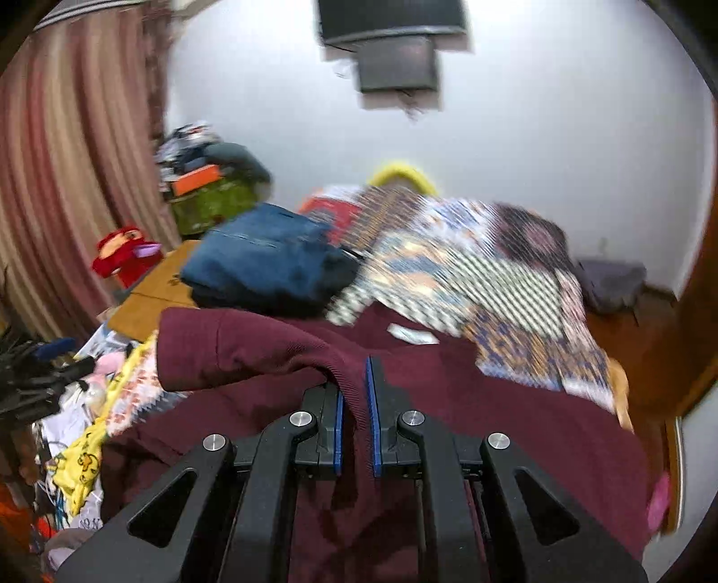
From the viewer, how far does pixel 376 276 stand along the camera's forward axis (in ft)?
1.628

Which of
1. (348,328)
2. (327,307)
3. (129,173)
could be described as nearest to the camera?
(348,328)

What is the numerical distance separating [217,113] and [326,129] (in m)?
0.857

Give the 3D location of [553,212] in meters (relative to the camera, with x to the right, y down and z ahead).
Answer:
(1.100, -0.460, 1.144)

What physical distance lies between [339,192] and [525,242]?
534mm

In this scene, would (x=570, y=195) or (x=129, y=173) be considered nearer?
(x=570, y=195)

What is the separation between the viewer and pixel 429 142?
3.962 feet

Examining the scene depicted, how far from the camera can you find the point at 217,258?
0.397m

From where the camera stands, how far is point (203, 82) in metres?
1.292

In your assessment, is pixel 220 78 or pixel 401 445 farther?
pixel 220 78

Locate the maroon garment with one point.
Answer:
(251, 345)

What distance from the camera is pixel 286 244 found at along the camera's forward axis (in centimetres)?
46.2

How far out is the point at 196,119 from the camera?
1.506 metres

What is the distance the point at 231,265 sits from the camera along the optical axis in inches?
15.36

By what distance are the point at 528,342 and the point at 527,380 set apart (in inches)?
3.33

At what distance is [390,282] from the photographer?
471 mm

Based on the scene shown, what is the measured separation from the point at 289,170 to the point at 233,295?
1.427 metres

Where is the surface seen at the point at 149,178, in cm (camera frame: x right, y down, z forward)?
(-131.2, -77.6, 133.0)
